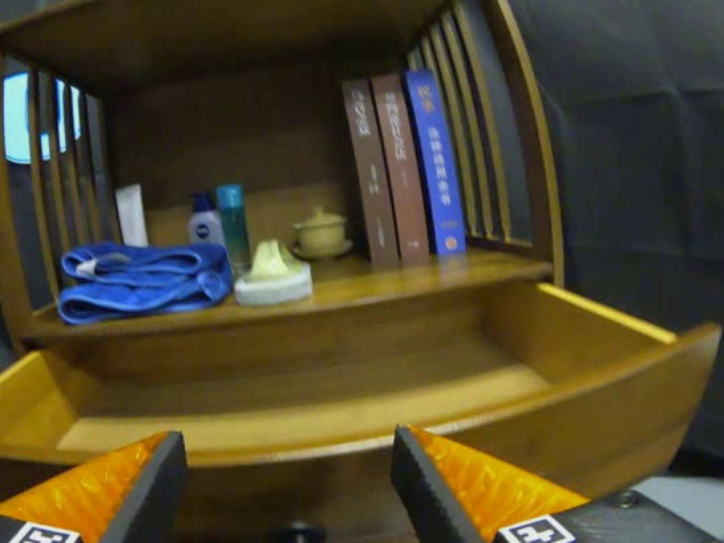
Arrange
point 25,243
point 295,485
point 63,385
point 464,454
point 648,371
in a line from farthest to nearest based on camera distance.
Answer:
point 25,243, point 63,385, point 648,371, point 295,485, point 464,454

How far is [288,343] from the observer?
0.481 m

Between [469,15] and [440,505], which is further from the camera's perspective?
[469,15]

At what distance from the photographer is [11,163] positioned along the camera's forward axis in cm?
81.6

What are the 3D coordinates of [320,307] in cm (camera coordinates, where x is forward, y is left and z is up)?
(37.6, 3.5, -3.6)

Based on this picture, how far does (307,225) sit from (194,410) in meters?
0.330

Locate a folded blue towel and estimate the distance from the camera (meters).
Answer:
(141,278), 0.404 meters

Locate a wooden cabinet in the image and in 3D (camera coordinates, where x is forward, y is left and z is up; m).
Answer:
[279, 161], at (0.679, 0.131, 0.207)

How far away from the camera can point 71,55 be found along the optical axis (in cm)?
38.9

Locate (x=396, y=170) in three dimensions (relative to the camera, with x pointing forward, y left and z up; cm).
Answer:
(54.4, -4.7, 14.7)

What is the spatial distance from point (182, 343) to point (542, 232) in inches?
16.00

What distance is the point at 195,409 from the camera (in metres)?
0.402

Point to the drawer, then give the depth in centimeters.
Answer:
(557, 401), 18.1 centimeters

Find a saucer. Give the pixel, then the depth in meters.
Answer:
(322,234), 0.608 meters

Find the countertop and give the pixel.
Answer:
(387, 284)

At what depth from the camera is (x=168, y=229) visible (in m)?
0.671

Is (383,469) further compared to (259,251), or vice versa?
(259,251)

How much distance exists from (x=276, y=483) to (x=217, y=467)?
2.7 centimetres

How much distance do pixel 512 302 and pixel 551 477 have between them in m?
0.271

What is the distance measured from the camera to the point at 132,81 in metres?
0.559

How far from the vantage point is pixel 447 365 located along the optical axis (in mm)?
463

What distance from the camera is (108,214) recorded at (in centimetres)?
59.4
